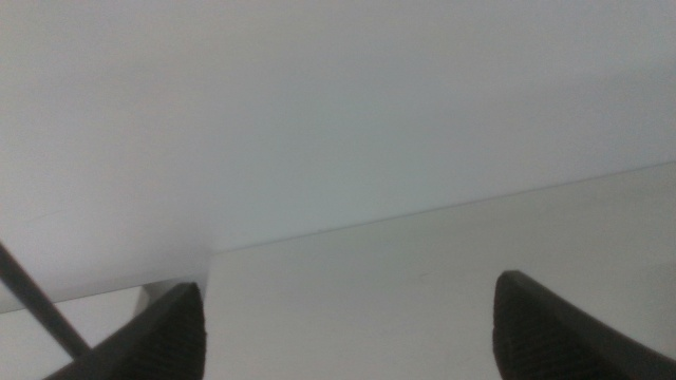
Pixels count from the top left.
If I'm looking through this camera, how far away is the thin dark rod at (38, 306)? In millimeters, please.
Roughly 416 millimeters.
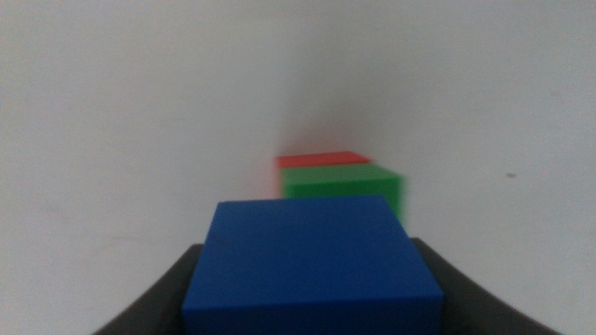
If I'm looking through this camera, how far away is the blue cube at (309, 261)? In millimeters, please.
Roughly 107 millimeters.
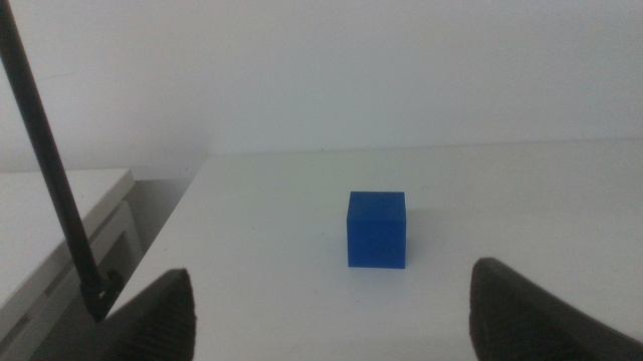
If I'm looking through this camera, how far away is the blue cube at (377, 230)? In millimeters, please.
Roughly 390 millimeters.
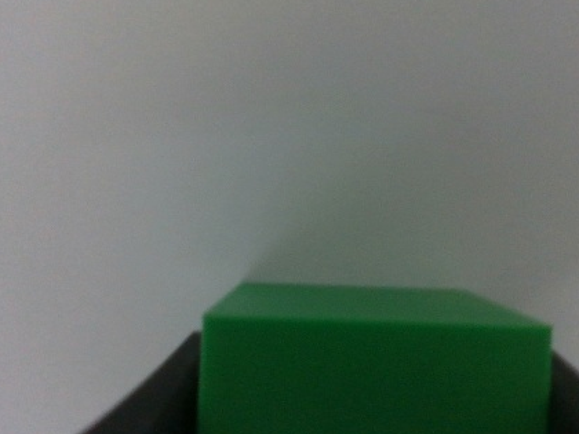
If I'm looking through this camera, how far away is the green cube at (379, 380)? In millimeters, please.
Roughly 93 millimeters.
